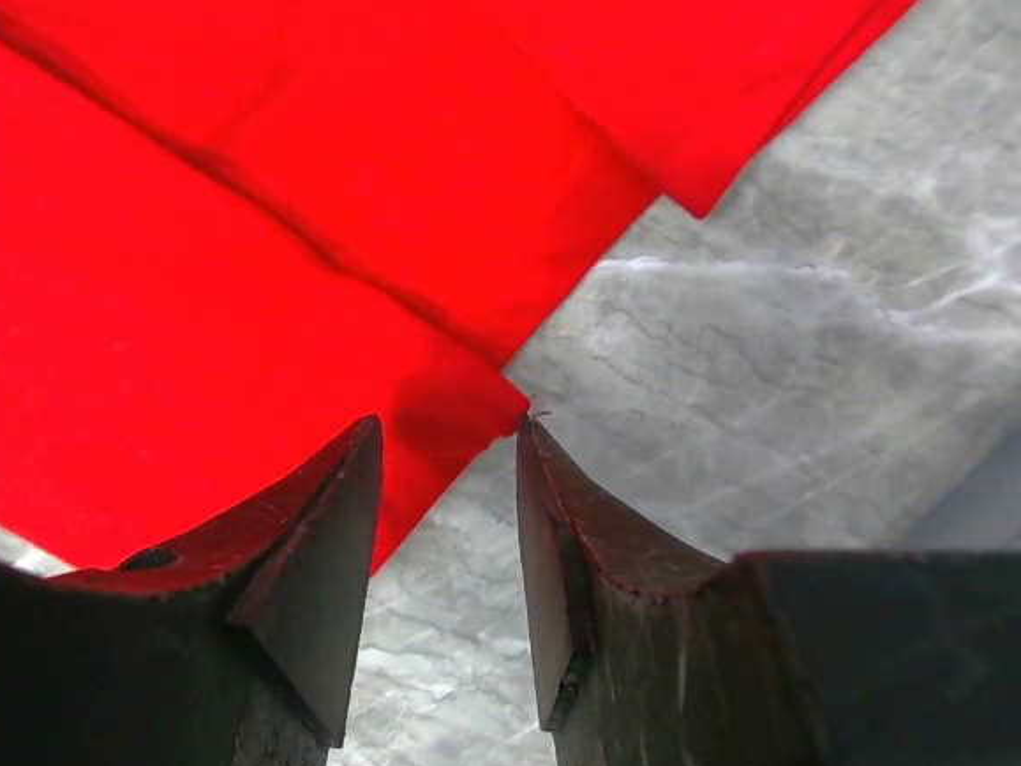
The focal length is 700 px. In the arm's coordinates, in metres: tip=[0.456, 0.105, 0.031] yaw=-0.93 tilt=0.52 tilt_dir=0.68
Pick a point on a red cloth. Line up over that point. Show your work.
Red cloth: pixel (242, 191)
Going straight down, the gripper lands at: (449, 408)
Error right in the image ≈ -0.043 m
Error up in the image ≈ 0.049 m
Image right, in the arm's axes = (cos(yaw), sin(yaw)) = (cos(-0.93), sin(-0.93)) = (0.598, -0.802)
Image up, in the arm's axes = (-sin(yaw), cos(yaw)) = (0.802, 0.598)
Move = error right × image right + error up × image up = -0.043 × (0.598, -0.802) + 0.049 × (0.802, 0.598) = (0.014, 0.064) m
Goal = tip + move = (0.456, 0.105) + (0.014, 0.064) = (0.470, 0.169) m
Distance to move = √(0.014² + 0.064²) = 0.066 m
Already lined up (within 0.02 m)? 0.066 ≥ 0.02, so no
